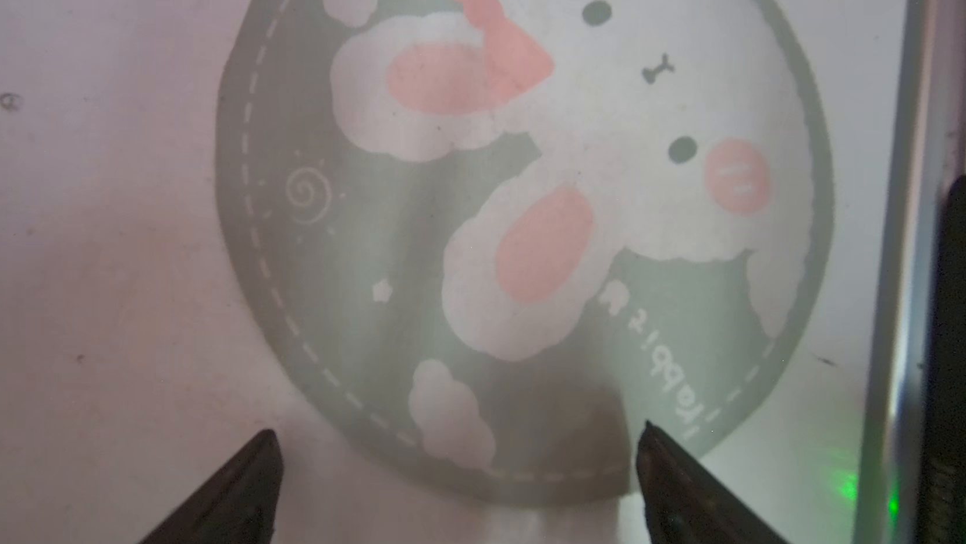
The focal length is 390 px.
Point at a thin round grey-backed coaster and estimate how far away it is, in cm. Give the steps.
Location: (525, 185)
Endpoints: (217, 196), (832, 196)
Apparent size = 832 − 217 = 615 px
Physical size ≈ 17.3 cm
Depth = focal length × physical size / apparent size = 390 × 17.3 / 615 = 11.0 cm
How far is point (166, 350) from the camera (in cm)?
9.7
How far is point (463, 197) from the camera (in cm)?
10.6
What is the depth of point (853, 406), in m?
0.109
